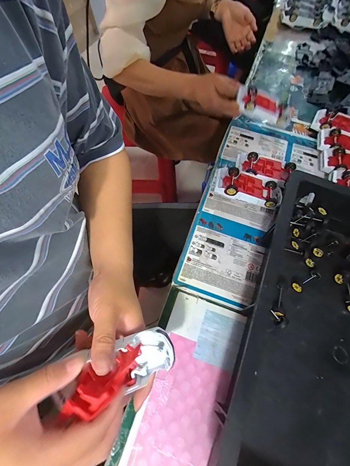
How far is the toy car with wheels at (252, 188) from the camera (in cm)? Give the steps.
Edge pixels: (216, 178), (282, 197)
Physical size ≈ 13.3 cm
Size in the image = √((282 - 216)² + (197 - 178)²) = 69 px
Focal length ≈ 220 px
Distance = focal length × physical size / size in the image = 220 × 13.3 / 69 = 42.4 cm
